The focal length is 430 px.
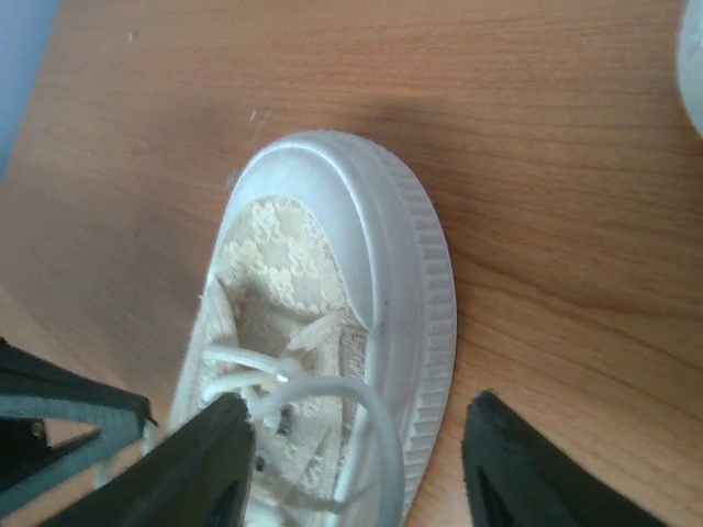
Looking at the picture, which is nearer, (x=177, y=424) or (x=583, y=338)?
(x=583, y=338)

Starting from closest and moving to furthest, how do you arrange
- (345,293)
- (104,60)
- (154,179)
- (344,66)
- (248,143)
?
(345,293) → (344,66) → (248,143) → (154,179) → (104,60)

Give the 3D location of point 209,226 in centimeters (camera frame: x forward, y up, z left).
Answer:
(25.5, 2.1, 8.5)

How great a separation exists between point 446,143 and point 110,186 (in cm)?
28.4

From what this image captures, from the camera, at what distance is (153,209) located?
11.63 inches

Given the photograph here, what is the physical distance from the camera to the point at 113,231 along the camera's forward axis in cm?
32.4

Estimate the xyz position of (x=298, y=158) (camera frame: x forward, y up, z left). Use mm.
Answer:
(146, 35, 18)

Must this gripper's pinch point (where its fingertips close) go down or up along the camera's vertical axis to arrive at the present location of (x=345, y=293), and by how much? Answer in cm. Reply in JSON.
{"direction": "up", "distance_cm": 2.4}

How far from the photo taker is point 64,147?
0.412m

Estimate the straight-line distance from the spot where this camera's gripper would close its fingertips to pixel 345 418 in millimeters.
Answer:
35

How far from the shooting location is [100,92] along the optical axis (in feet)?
1.258

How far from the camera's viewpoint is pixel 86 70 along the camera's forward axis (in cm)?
41.1

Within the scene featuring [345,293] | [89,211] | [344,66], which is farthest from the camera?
[89,211]

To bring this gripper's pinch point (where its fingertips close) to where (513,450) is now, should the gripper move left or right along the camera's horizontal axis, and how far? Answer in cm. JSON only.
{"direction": "right", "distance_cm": 2.3}

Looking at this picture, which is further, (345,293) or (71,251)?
(71,251)

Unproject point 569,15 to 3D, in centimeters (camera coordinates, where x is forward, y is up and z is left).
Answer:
(15.2, 8.8, -7.8)

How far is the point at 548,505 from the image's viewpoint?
5.3 cm

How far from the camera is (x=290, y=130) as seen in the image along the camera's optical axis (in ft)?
0.747

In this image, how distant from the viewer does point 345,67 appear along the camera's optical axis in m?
0.212

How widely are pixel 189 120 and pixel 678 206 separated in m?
0.273

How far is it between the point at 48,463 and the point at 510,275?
0.198 metres

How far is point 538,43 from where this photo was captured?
6.18 inches

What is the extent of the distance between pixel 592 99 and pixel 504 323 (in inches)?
3.19

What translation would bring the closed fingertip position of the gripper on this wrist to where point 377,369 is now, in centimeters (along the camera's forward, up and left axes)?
(3.3, 0.2, -0.6)

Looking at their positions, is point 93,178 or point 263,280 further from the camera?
point 93,178

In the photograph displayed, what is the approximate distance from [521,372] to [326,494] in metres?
0.073

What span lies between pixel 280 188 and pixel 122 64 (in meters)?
0.313
